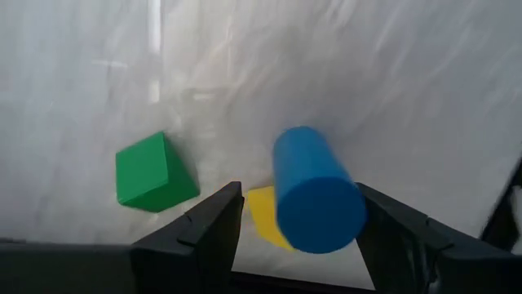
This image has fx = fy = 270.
The width across the green cube seen at (153, 172) works out to 3.3 centimetres.
Measured from the camera, the closer of the blue cylinder seen at (314, 192) and the yellow block seen at (263, 215) is the blue cylinder.
